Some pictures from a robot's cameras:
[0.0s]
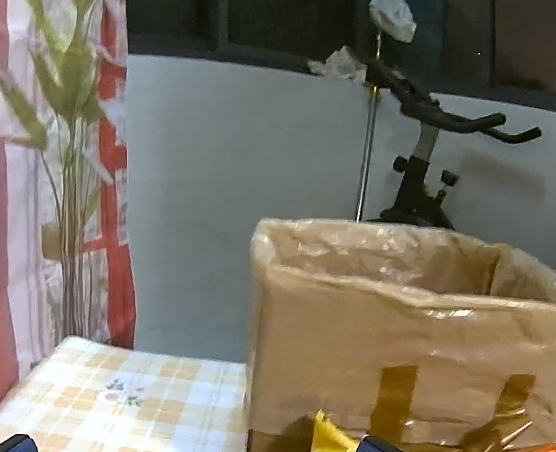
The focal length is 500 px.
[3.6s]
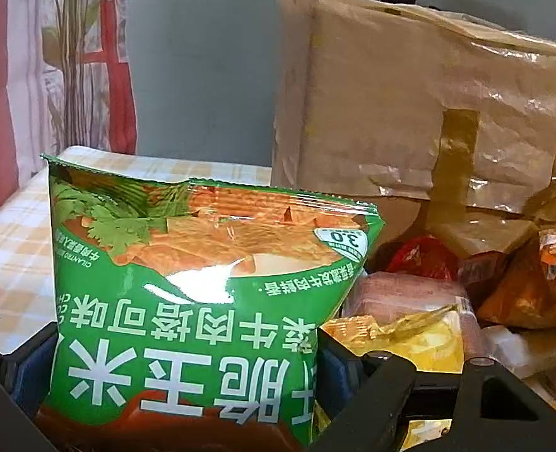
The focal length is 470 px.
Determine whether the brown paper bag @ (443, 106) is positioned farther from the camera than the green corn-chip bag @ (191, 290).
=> yes
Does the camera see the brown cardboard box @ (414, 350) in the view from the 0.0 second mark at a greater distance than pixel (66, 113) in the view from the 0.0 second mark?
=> no
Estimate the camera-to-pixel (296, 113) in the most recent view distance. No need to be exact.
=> 0.3 metres
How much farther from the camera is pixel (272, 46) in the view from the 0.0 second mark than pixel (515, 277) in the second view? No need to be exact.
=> 1.3 metres
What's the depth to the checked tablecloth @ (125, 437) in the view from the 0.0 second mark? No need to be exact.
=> 0.5 metres
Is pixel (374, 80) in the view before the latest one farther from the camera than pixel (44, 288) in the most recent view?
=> yes
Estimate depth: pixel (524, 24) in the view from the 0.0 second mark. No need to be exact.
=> 1.5 metres
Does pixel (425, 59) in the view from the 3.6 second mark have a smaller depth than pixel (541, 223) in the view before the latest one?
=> yes
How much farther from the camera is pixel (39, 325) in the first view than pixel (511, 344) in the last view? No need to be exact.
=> 0.3 metres
